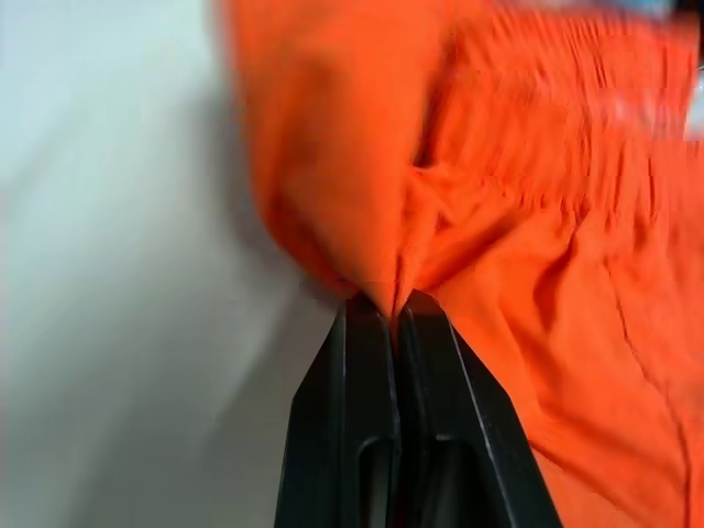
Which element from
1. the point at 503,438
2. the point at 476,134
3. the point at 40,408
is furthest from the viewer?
the point at 476,134

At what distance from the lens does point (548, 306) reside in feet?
0.373

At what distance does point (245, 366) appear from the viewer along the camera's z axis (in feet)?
0.362

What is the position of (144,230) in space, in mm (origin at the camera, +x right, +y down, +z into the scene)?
(-57, -9, 123)

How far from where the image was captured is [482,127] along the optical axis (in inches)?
4.99

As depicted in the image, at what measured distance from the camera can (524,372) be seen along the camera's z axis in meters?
0.104

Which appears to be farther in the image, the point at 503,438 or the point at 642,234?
the point at 642,234

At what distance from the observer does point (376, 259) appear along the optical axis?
0.083 metres

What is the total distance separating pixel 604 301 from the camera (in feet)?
0.401

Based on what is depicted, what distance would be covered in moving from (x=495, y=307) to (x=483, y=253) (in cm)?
1.4

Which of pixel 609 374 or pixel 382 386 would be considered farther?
pixel 609 374

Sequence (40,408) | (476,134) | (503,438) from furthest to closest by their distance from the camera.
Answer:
1. (476,134)
2. (40,408)
3. (503,438)

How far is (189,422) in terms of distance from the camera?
0.103m

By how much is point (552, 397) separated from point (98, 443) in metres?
0.108

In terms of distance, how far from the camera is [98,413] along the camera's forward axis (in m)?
0.101

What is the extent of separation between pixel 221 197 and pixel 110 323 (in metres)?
0.046

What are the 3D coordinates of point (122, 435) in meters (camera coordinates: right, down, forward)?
(-0.052, 0.040, 0.100)

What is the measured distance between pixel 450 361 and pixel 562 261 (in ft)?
0.235

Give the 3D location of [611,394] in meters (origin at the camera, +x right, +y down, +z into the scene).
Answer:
(0.067, 0.033, 0.109)

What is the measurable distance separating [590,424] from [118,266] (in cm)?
12.8

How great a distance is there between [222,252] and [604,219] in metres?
0.116

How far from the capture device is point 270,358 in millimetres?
111

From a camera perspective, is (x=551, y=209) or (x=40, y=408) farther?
(x=551, y=209)
